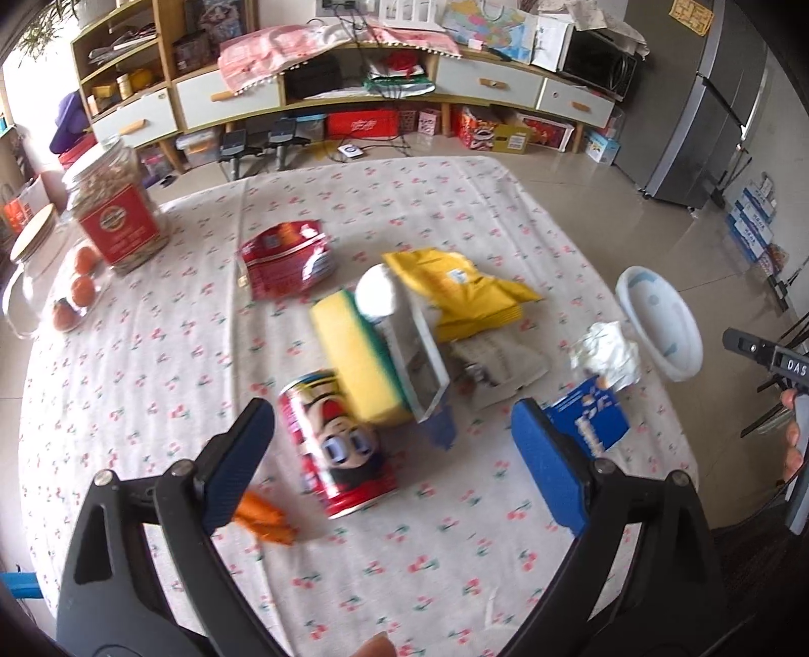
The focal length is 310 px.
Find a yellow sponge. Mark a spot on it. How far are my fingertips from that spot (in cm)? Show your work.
Where the fingertips would meet: at (391, 399), depth ≈ 13.1 cm
Yellow sponge: at (355, 349), depth ≈ 18.3 cm
Ahead = object depth - fingertip depth = 18.3 - 13.1 = 5.2 cm
Right of the fingertips ≈ -2.1 cm
Down from the fingertips ≈ -1.6 cm
Straight-line distance = √(ahead² + right² + down²) = √(5.2² + (-2.1)² + (-1.6)²) = 5.8 cm
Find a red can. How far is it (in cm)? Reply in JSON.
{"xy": [347, 471], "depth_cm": 15.3}
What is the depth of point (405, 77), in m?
0.872
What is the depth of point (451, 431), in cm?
18.8
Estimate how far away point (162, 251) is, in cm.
28.9
